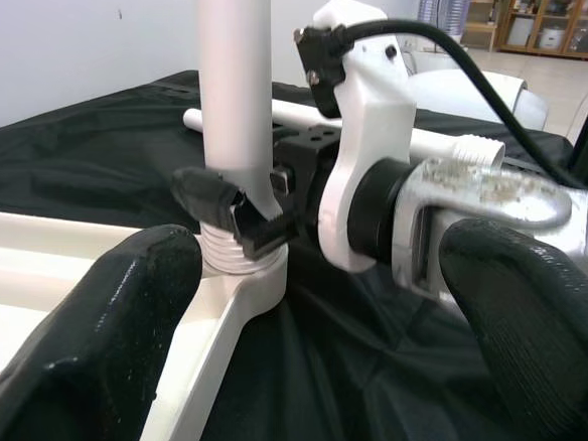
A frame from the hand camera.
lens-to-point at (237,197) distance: 20.1 cm
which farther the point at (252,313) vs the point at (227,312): the point at (252,313)
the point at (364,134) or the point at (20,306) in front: the point at (364,134)
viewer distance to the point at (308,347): 26.6 cm
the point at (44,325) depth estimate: 6.1 cm
